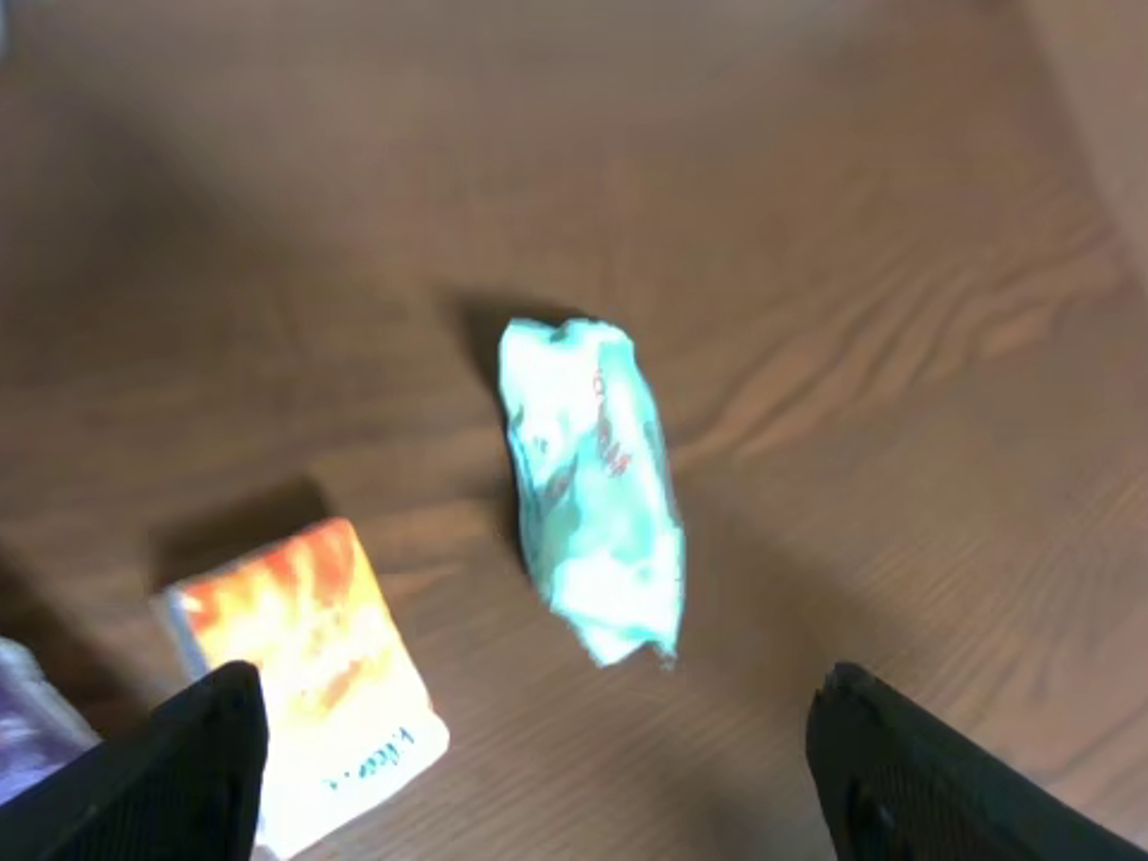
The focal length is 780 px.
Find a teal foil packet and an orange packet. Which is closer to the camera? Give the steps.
Teal foil packet: pixel (603, 536), depth ≈ 25.4 cm
Orange packet: pixel (283, 611), depth ≈ 20.2 cm
Compare the depths: 20.2 < 25.4
Answer: orange packet
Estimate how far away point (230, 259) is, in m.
0.251
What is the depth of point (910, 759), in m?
0.072
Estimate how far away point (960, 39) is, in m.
0.578
